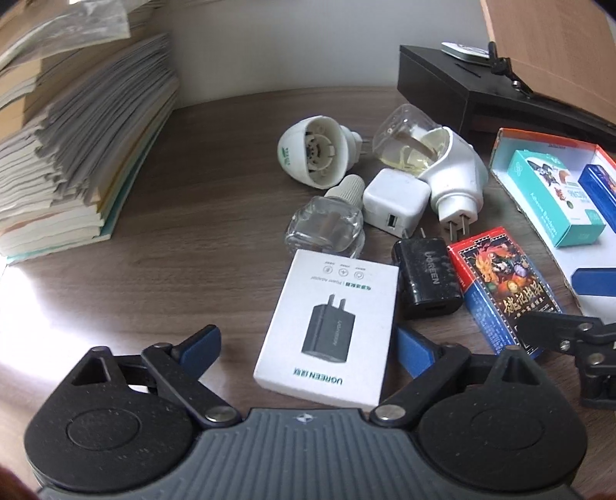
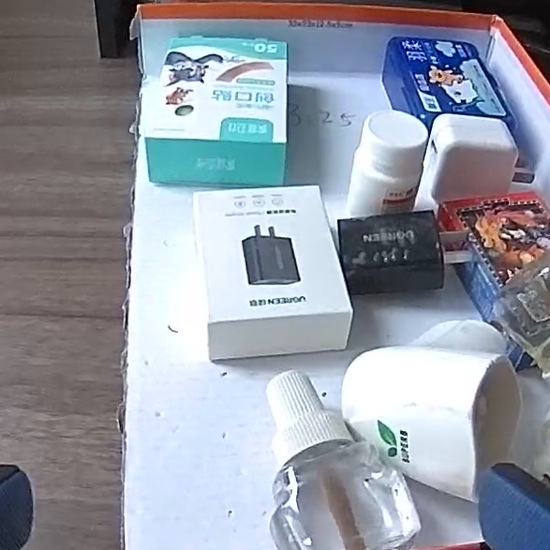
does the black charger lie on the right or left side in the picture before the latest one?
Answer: right
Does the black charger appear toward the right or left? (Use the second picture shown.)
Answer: right
